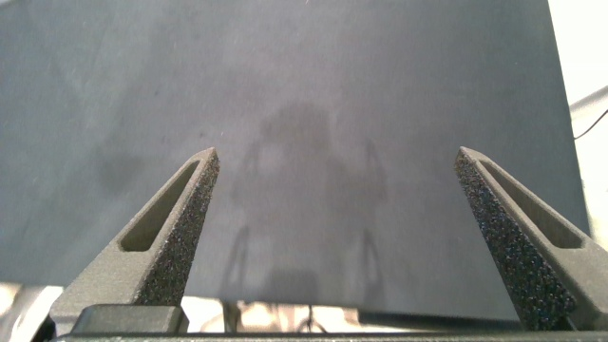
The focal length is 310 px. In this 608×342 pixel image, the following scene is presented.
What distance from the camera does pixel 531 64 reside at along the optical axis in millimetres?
322

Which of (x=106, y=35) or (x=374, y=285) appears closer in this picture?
(x=374, y=285)

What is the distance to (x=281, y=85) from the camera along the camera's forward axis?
28.6 cm

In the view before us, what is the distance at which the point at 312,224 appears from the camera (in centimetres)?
25.2

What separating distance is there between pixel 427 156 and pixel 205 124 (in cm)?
19.9

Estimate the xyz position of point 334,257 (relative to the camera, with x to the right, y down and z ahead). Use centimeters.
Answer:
(2.1, 6.9, 24.6)

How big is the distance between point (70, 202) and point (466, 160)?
27.5 centimetres

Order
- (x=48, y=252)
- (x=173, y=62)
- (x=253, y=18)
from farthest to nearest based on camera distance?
(x=253, y=18) → (x=173, y=62) → (x=48, y=252)

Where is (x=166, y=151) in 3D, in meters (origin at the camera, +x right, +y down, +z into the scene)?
(-0.119, -0.017, 0.258)

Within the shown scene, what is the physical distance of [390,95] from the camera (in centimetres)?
29.4

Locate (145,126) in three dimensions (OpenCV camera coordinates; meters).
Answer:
(-0.139, -0.038, 0.262)

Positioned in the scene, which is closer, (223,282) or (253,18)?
(223,282)

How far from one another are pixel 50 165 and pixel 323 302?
0.794 ft

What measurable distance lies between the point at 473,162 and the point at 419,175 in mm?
166

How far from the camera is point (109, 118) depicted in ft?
0.86

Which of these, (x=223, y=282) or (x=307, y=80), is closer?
(x=223, y=282)

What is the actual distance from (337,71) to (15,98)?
279 millimetres

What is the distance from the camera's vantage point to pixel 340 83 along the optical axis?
0.29 m

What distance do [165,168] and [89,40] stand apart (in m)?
0.15

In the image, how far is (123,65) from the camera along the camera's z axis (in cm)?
27.6

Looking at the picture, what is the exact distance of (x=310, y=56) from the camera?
0.977ft

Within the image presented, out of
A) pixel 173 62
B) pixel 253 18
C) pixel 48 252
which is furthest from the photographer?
pixel 253 18

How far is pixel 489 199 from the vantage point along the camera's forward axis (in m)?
0.10
